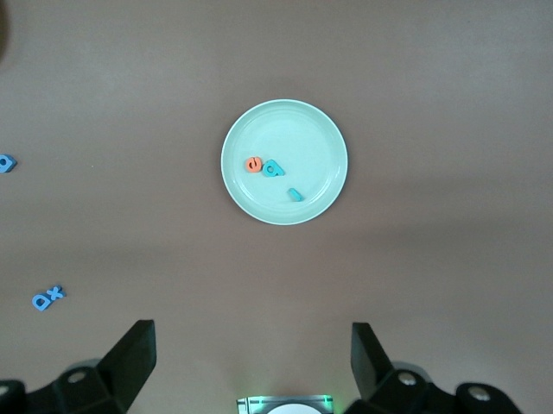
> How far above or below the gripper's pointing line is the blue plate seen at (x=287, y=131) in the wrist camera image?
A: up: 138 millimetres
B: down: 138 millimetres
A
> gripper has to go left to reach the blue plate?
A: Yes
B: No
B
> In the direction the gripper is pointing, how far off is the blue plate?
A: 95 millimetres
B: 192 millimetres
C: 387 millimetres
D: 47 millimetres
C
